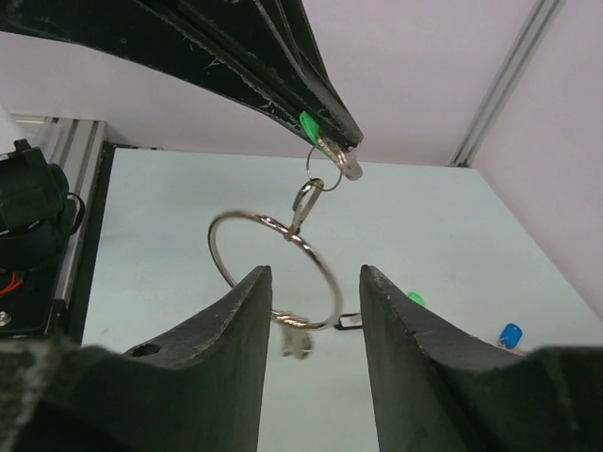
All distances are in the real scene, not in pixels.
the spot at (144, 112) to the spot at (103, 228) straight line: 26 cm.
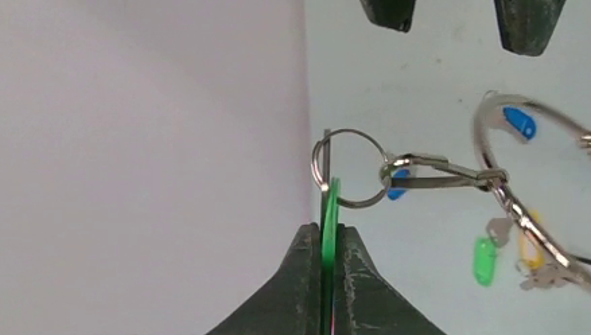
the spot at (427, 137) to the spot at (292, 219) straight line: 27 cm.
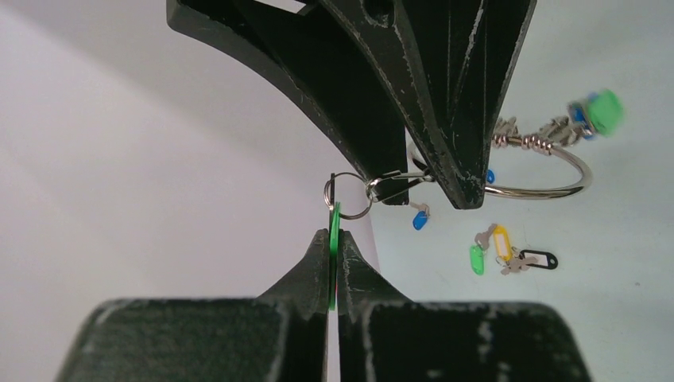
the spot at (310, 72) to the spot at (457, 232) straight line: 48 cm.
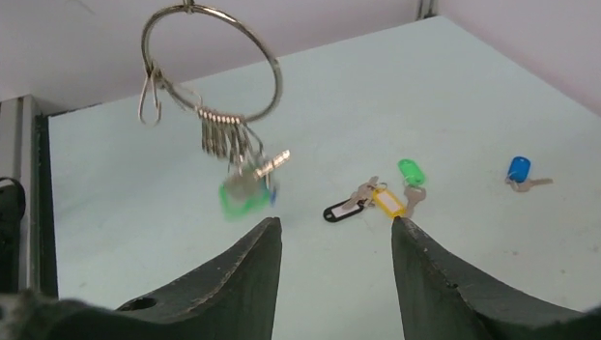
the spot at (322, 270) to the spot at (69, 2) straight line: 52 cm.
